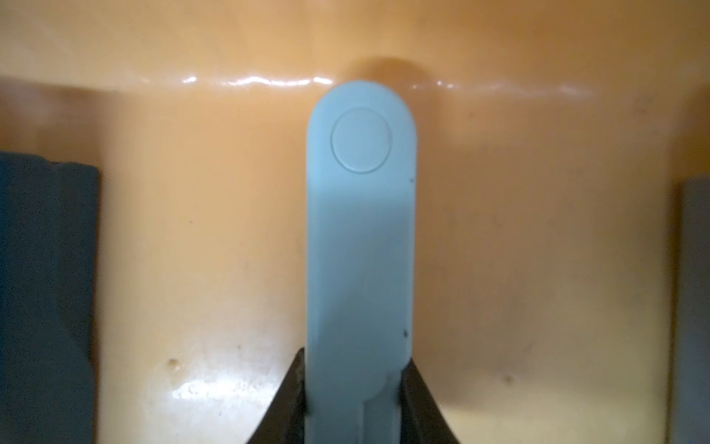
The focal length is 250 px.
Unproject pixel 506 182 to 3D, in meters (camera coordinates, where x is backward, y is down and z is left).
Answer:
(-0.090, -0.012, -0.055)

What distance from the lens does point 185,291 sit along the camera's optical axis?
93mm

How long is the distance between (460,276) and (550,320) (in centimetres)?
3.7

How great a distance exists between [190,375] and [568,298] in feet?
0.474

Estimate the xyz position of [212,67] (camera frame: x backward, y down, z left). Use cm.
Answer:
(-8.4, -4.8, 4.8)

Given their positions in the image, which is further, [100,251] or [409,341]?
[100,251]

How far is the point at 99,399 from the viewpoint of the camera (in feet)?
0.315

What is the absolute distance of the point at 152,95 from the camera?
0.087 metres

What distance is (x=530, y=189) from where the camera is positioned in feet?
0.294

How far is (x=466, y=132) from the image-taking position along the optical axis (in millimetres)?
88

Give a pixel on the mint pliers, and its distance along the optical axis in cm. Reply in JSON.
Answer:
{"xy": [361, 231], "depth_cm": 6.7}

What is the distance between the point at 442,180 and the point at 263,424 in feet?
0.283

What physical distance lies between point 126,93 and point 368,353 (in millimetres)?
115

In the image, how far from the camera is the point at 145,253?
0.092 metres

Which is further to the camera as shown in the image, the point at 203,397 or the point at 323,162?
the point at 203,397

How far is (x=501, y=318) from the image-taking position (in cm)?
9.2

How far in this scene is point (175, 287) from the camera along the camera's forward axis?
9.3 centimetres
